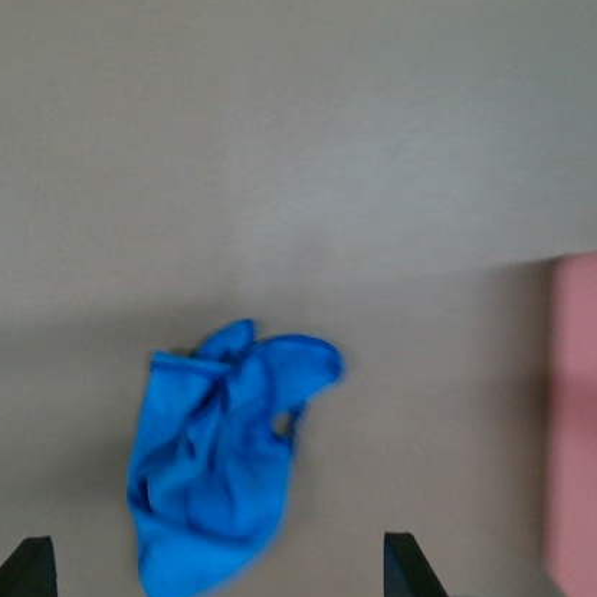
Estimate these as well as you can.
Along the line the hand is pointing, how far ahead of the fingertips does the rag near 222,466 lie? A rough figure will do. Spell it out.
Sixteen centimetres

